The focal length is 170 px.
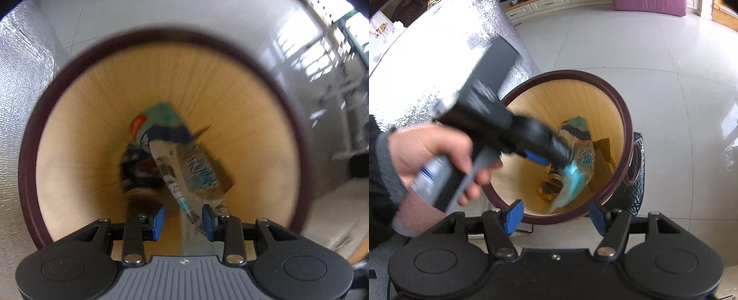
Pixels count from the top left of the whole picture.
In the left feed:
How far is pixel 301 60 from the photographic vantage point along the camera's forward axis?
0.76 m

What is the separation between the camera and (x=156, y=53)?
116 millimetres

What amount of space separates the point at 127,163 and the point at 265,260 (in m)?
0.28

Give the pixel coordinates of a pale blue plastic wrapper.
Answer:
(185, 205)

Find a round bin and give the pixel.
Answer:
(28, 161)

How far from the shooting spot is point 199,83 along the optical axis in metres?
0.15

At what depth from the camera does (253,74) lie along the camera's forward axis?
116 millimetres

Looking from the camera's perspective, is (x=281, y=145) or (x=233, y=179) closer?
(x=281, y=145)

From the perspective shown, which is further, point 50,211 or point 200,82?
point 200,82

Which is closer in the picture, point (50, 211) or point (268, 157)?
point (50, 211)

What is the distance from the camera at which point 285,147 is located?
0.435ft

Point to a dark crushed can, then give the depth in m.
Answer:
(138,170), 0.300 m

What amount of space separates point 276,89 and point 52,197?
0.697 ft

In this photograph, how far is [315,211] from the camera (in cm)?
71.2

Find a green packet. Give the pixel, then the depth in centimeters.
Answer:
(161, 115), 19.0 centimeters

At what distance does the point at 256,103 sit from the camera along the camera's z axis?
0.14 meters

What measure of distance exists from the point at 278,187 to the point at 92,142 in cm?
20.1

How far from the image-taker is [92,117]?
0.15m

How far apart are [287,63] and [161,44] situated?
1.02m

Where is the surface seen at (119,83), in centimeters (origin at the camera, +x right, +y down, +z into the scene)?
(-5.9, -7.6, 13.4)

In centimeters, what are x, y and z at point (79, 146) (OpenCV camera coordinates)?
(-10.7, -2.3, 15.3)
